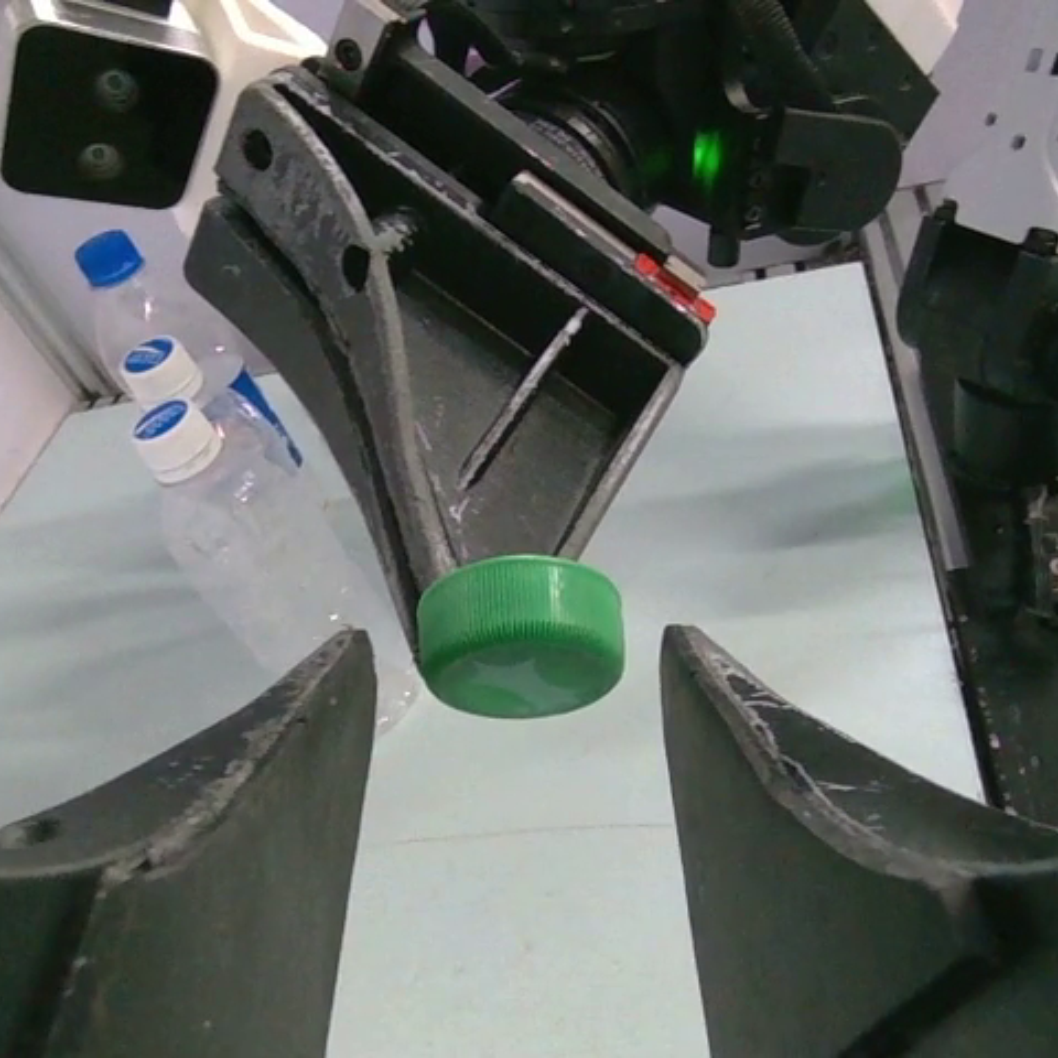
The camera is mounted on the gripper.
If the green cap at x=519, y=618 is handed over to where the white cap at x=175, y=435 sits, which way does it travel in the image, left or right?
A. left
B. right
A.
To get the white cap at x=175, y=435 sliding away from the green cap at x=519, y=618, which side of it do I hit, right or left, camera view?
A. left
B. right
B.
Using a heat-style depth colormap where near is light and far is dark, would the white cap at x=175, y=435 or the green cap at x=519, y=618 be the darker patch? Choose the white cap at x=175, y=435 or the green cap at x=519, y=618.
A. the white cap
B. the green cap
A.
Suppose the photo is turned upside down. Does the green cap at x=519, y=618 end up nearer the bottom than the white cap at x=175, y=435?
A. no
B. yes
A.
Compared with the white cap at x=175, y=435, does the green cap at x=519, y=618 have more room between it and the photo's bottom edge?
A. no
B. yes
A.
